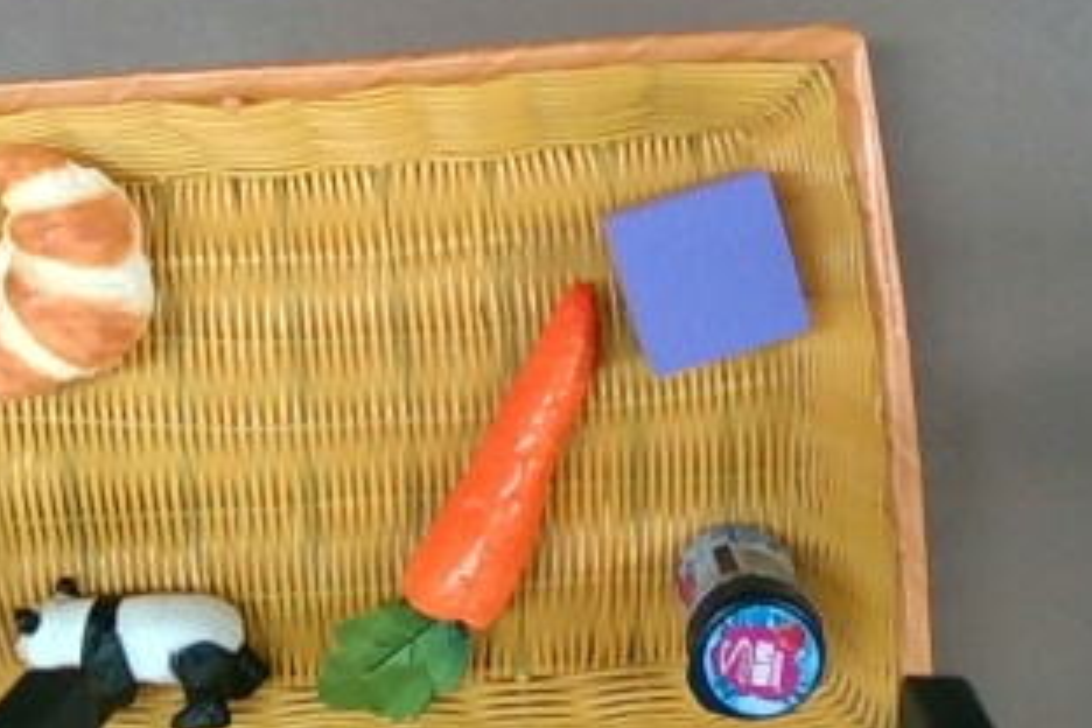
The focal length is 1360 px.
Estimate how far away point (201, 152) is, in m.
0.530
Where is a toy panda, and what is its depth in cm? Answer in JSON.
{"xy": [124, 638], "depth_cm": 53.3}
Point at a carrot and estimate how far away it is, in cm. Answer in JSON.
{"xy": [474, 558], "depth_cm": 52.1}
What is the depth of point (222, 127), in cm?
51.4
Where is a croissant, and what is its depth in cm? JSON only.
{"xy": [61, 299], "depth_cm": 50.4}
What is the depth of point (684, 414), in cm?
55.5
